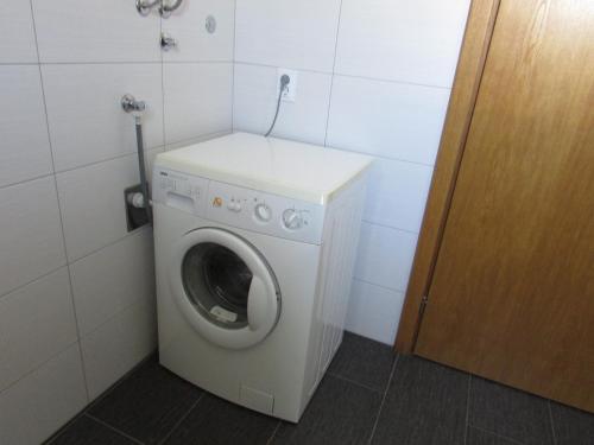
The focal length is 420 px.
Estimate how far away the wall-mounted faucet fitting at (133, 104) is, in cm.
123.2
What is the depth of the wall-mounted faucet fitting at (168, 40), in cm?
131.4
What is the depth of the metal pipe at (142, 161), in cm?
127.9
